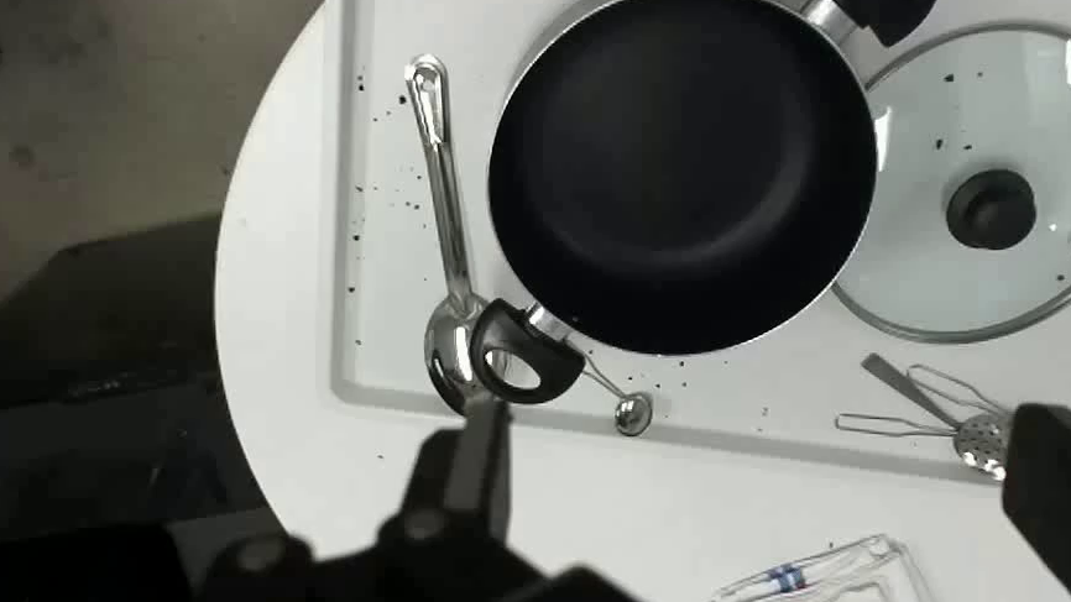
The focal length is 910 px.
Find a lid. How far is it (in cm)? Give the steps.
Location: (1013, 124)
Edges: (975, 340), (1029, 26)
Span in pixels = √((1029 − 975)² + (340 − 26)²) = 319 px
Real span ≈ 24.9 cm
Depth = focal length × real span / span in pixels = 910 × 24.9 / 319 = 71.0 cm
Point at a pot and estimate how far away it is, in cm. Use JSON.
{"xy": [684, 155], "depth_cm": 67.9}
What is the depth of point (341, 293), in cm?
72.5
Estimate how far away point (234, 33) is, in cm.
143.0
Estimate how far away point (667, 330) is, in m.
0.695
